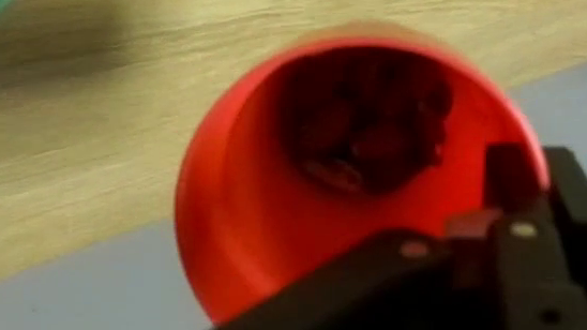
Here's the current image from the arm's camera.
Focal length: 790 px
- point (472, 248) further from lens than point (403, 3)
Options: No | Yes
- No
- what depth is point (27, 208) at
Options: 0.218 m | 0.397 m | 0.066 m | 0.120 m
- 0.397 m
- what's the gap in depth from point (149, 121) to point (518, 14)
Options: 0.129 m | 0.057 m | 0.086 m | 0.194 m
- 0.129 m
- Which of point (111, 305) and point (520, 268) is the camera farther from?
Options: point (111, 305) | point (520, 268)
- point (111, 305)
